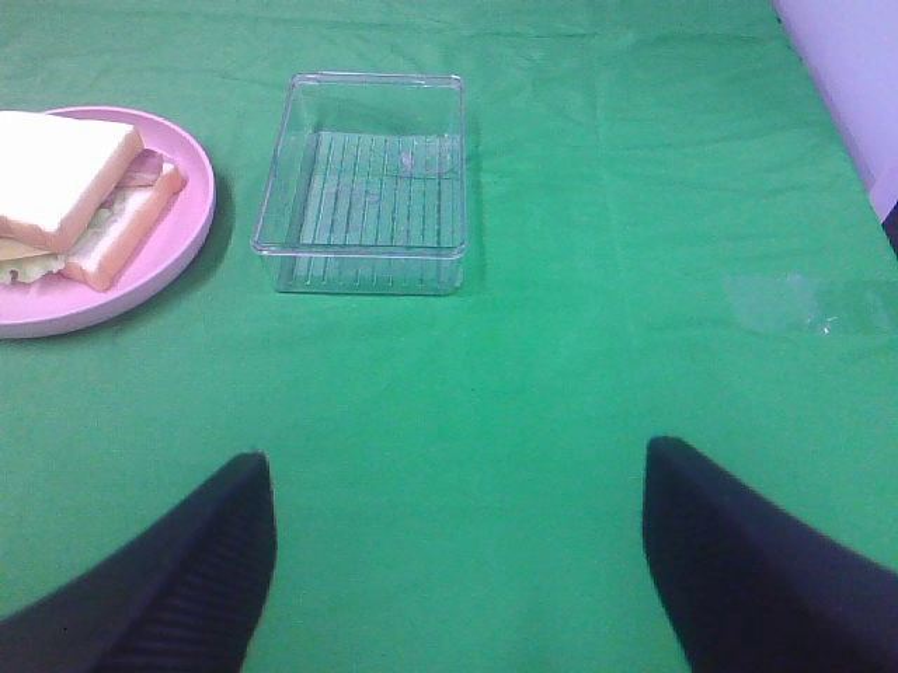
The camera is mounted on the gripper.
How far must the jaws travel forward to reach the level of the plate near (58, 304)?
A) 31 cm B) 46 cm
A
Need the left-right offset of the plate wrt the fingertips.
A) left: 23 cm B) right: 23 cm
A
I need to line up with the slice near (61, 161). How far sideways?
A) right: 24 cm B) left: 24 cm
B
By how much should the gripper move forward to bring its tips level with the slice near (61, 161)?
A) 37 cm B) 19 cm
A
